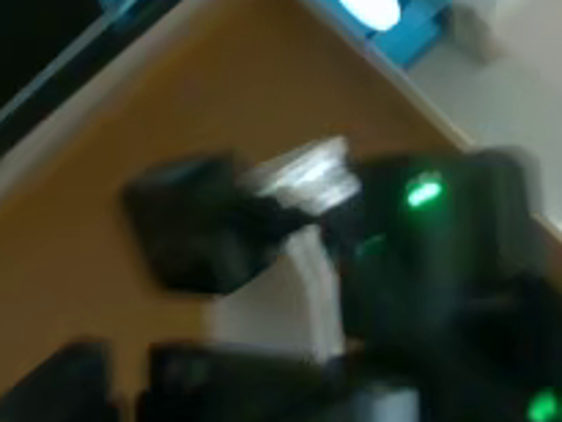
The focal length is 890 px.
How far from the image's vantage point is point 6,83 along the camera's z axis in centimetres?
96.1

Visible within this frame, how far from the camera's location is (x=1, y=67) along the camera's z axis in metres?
0.926

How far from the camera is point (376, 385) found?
235 millimetres

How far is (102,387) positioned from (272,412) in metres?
0.107

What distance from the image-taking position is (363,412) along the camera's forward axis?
9.07 inches

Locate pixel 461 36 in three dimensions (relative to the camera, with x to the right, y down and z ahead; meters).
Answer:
(0.383, -0.384, 2.163)

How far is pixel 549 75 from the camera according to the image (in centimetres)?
212.5

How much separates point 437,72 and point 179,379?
6.298ft

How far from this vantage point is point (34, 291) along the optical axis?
3.371ft

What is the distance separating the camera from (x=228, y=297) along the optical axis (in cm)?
30.7

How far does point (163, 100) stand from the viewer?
107.1cm

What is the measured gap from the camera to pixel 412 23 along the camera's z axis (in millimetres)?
2279

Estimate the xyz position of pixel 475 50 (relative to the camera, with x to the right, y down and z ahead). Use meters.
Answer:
(0.410, -0.351, 2.156)

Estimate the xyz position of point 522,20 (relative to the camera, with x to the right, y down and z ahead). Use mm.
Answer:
(504, -412, 2154)
